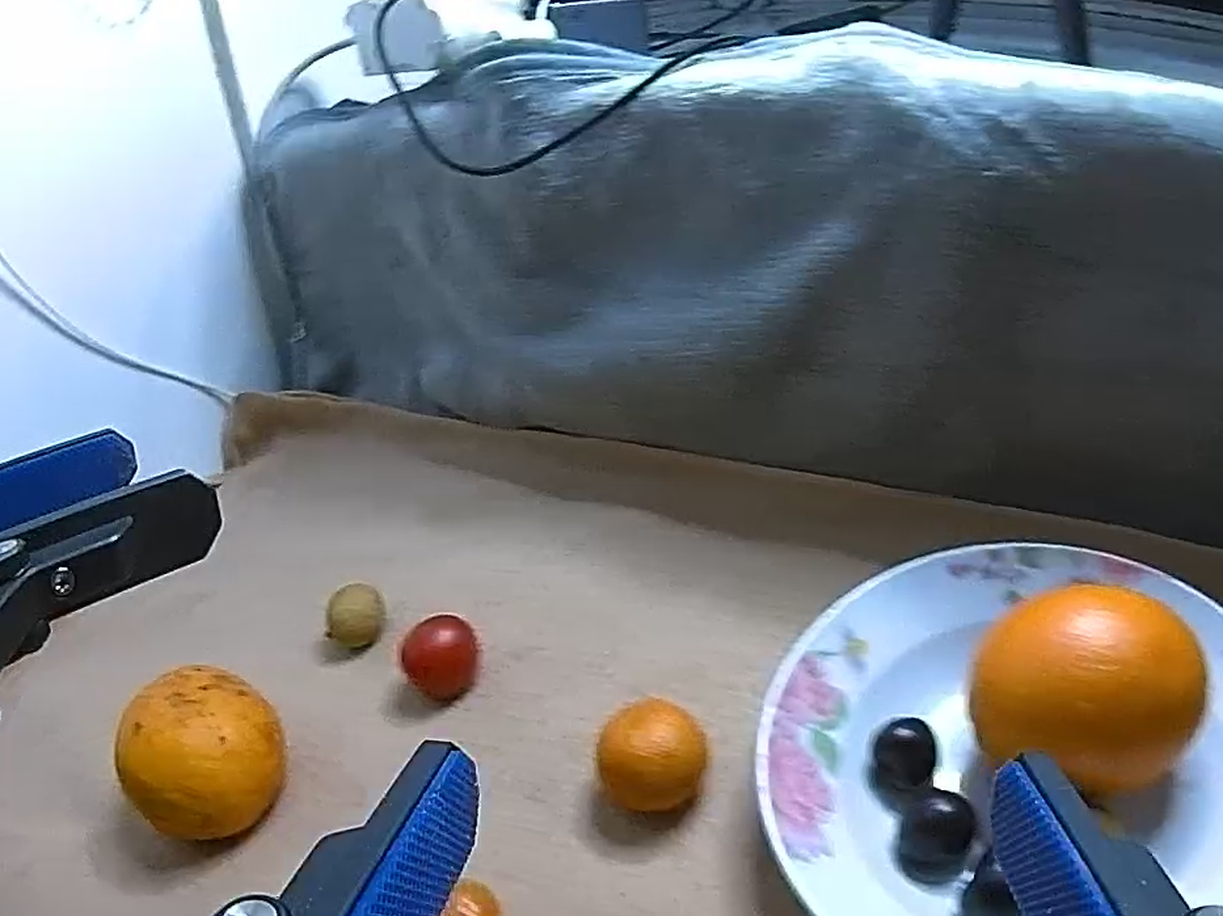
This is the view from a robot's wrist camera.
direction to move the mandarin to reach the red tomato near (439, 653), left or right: left
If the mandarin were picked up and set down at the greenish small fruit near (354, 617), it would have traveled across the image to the left.
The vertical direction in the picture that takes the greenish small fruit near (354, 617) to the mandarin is down.
